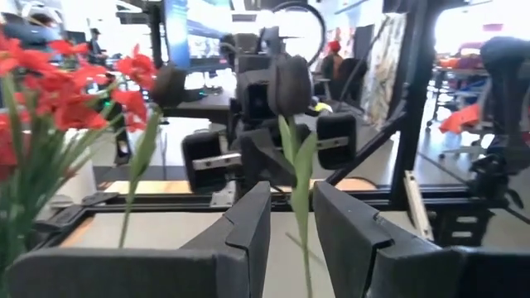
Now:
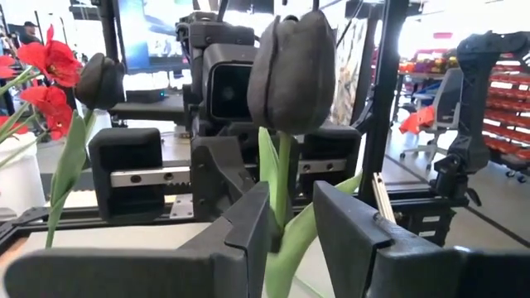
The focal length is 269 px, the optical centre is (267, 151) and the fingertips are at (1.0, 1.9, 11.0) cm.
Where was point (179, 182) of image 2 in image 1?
[234, 164]
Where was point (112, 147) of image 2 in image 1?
[193, 144]
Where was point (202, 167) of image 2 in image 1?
[249, 152]
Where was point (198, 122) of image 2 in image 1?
[242, 124]
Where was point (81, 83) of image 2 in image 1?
[155, 87]
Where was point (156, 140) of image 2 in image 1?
[217, 138]
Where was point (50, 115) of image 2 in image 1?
[133, 113]
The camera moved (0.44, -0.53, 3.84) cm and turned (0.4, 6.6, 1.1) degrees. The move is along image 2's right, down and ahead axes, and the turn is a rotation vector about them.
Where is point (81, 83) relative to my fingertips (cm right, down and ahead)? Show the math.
Match in image 1: (155, 87)
Lens distortion: small
Corrected for the turn = (155, 87) rotated by (-0.4, -6.6, -1.1) degrees = (116, 88)
Parallax in x = 116 - 81 = 35 px
Pixels from centre = 116 - 267 = -151 px
Depth = (focal length * move right - pixels from centre * move ahead) / parallax = (269 * 0.44 - (-151) * 3.84) / 35 = (118.36 - (-579.84)) / 35 = 698.2 / 35 = 19.9 cm
Right of the camera ~ -13.9 cm
Down from the camera ~ -5.1 cm
Offset = (right, down, depth) - fingertips = (-13.9, -5.1, 19.9) - (1.0, 1.9, 11.0) = (-14.9, -7.0, 8.9) cm
Between the fingers? no
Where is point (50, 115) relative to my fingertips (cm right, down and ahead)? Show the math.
Match in image 1: (133, 113)
Lens distortion: small
Corrected for the turn = (133, 113) rotated by (-0.4, -6.6, -1.1) degrees = (91, 115)
Parallax in x = 91 - 50 = 41 px
Pixels from centre = 91 - 267 = -176 px
Depth = (focal length * move right - pixels from centre * move ahead) / parallax = (269 * 0.44 - (-176) * 3.84) / 41 = (118.36 - (-675.84)) / 41 = 794.2 / 41 = 19.4 cm
Right of the camera ~ -15.9 cm
Down from the camera ~ -2.6 cm
Offset = (right, down, depth) - fingertips = (-15.9, -2.6, 19.4) - (1.0, 1.9, 11.0) = (-16.9, -4.5, 8.4) cm
Between the fingers? no
